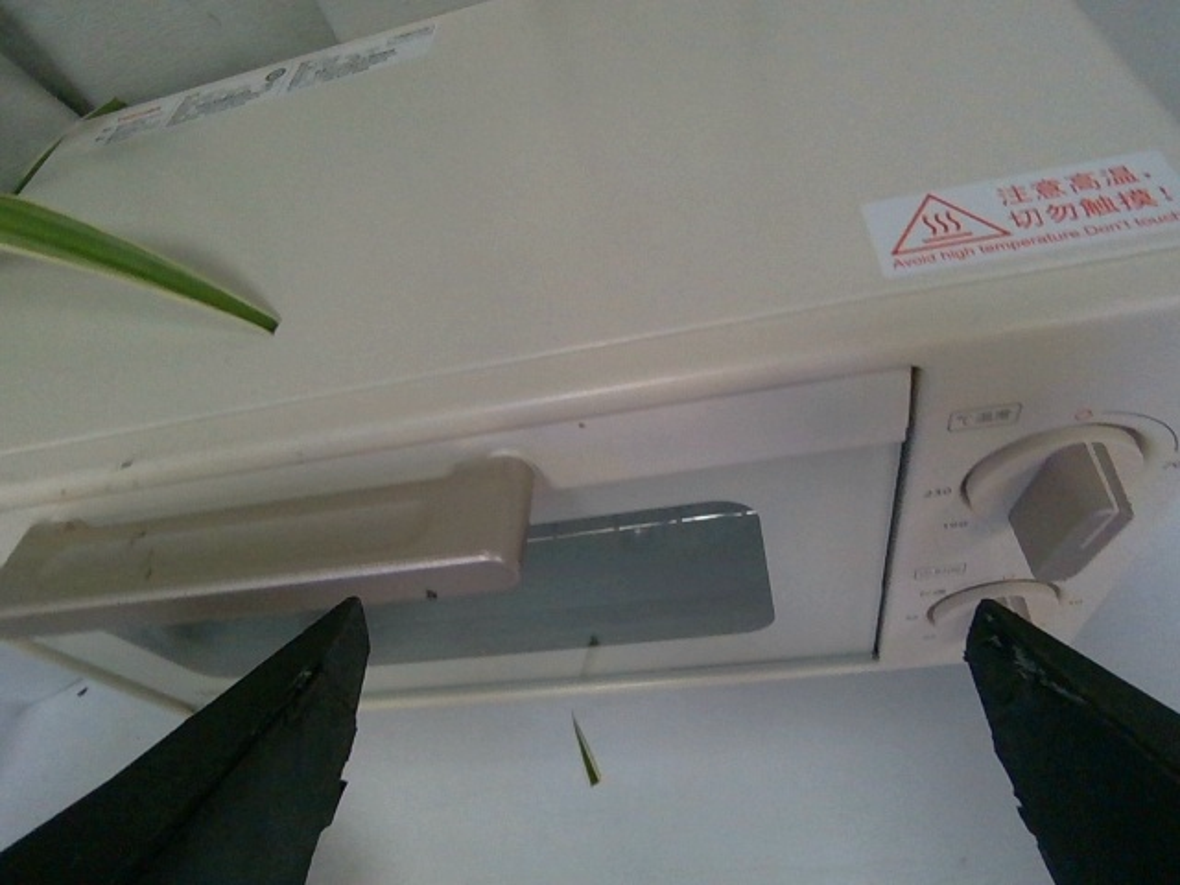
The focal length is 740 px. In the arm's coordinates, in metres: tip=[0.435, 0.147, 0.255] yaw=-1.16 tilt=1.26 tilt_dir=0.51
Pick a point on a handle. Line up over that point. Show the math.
Handle: pixel (436, 539)
Spot straight below the gripper: (665, 649)
Error right in the picture ~ -0.046 m
Error up in the picture ~ 0.033 m
Picture right, in the arm's axes = (cos(yaw), sin(yaw)) = (cos(-1.16), sin(-1.16)) = (0.399, -0.917)
Picture up, in the arm's axes = (-sin(yaw), cos(yaw)) = (0.917, 0.399)
Move = error right * picture right + error up * picture up = -0.046 * (0.399, -0.917) + 0.033 * (0.917, 0.399) = (0.012, 0.055) m
Target = tip + move = (0.435, 0.147) + (0.012, 0.055) = (0.447, 0.202) m
Distance to move = sqrt(0.012**2 + 0.055**2) = 0.056 m
Already lined up (within 0.02 m)? 0.056 >= 0.02, so no
